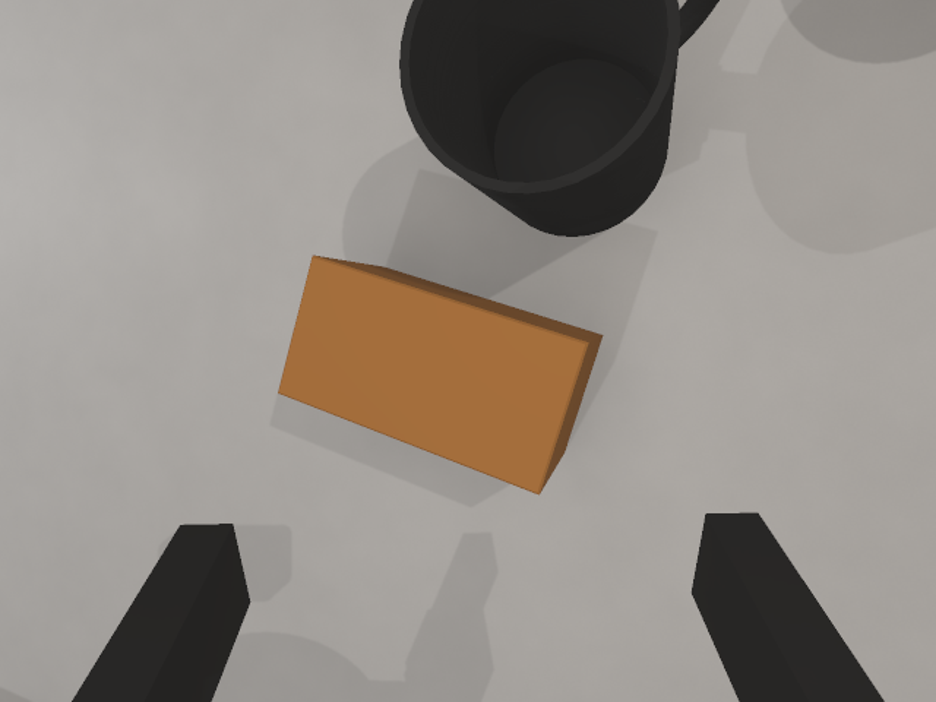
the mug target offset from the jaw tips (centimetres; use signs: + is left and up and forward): (-3.7, +8.1, +18.8)
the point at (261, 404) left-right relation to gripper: left
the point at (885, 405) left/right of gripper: right
